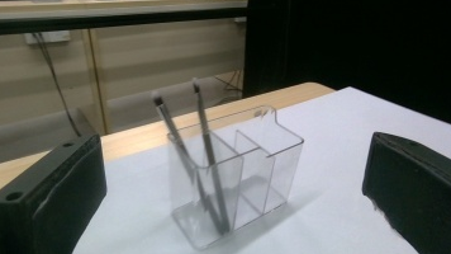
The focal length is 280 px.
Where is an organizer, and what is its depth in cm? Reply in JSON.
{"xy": [228, 188], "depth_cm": 23.9}
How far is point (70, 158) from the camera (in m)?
0.074
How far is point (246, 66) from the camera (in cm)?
146.8
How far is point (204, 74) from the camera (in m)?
1.820
